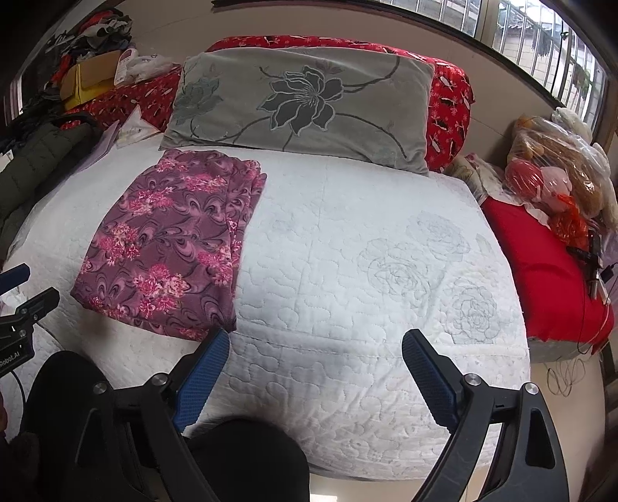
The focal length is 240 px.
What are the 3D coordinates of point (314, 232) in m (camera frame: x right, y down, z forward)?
(0.002, -0.041, 0.313)

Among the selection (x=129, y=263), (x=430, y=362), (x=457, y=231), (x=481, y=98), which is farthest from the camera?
(x=481, y=98)

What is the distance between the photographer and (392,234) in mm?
331

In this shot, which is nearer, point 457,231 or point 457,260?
point 457,260

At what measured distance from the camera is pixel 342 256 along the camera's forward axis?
0.293 metres

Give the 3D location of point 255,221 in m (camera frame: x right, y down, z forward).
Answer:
(-0.078, -0.056, 0.312)

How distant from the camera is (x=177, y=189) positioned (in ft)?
0.871

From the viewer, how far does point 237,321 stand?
22.7 centimetres

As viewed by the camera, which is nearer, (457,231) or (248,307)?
(248,307)

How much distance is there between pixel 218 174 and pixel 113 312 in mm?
236

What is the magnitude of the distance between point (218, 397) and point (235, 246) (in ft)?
0.544

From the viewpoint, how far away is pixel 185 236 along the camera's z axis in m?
0.229

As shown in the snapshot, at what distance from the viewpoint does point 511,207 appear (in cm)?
51.8

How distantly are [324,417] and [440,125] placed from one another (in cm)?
68.3

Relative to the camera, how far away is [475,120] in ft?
2.144

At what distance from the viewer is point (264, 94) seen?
408 millimetres

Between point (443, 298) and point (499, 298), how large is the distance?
12.0 centimetres
